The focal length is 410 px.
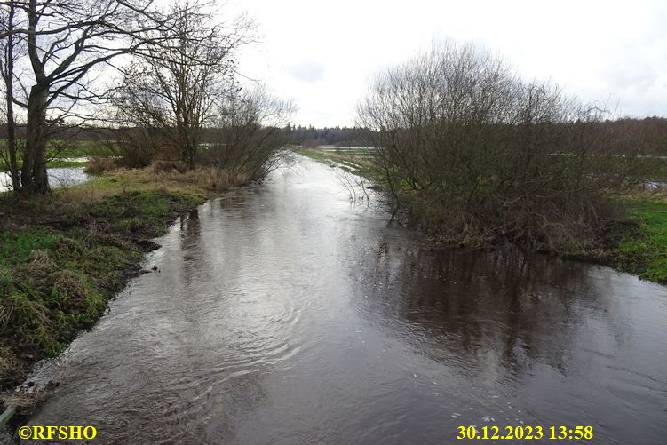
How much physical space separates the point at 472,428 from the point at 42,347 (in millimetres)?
6012

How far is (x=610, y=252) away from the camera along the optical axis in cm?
1292

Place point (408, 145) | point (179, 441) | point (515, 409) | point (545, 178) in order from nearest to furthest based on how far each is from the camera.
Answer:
point (179, 441) < point (515, 409) < point (545, 178) < point (408, 145)

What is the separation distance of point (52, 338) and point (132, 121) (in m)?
12.3

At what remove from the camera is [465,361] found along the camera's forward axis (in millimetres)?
6520

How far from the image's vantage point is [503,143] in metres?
14.2

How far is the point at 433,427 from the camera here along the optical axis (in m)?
4.99

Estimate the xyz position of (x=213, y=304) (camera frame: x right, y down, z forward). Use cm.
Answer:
(-236, 161, 817)

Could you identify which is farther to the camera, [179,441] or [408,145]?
[408,145]

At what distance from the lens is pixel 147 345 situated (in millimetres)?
6445

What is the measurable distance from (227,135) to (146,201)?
11.9 meters

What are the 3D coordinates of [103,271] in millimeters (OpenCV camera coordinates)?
(-4913, 1043, 8852)

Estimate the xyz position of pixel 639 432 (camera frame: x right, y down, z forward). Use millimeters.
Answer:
(3723, 2554, 5051)

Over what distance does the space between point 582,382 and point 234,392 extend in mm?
4978

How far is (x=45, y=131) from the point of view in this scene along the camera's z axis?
12.8 m

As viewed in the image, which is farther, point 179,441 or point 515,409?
point 515,409

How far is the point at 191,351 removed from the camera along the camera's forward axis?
6336mm

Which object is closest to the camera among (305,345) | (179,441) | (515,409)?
(179,441)

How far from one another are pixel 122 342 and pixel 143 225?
794cm

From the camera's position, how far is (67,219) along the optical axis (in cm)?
1123

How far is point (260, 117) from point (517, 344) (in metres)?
25.4

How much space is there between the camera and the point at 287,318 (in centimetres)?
777

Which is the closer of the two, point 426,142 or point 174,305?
point 174,305
